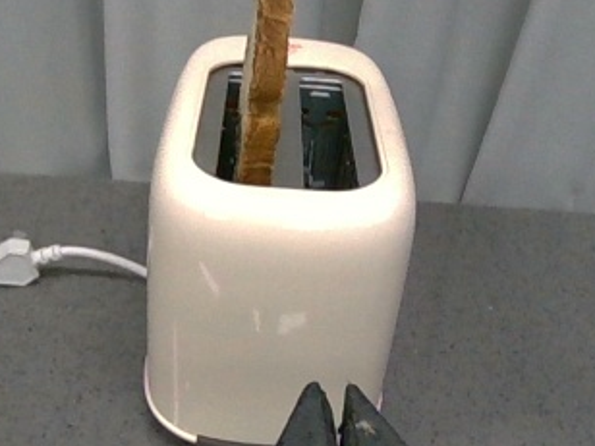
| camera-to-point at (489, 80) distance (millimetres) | 621 |
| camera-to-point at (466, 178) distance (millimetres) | 670 |
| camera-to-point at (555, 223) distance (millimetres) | 679 |
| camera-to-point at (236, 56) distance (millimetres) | 457 |
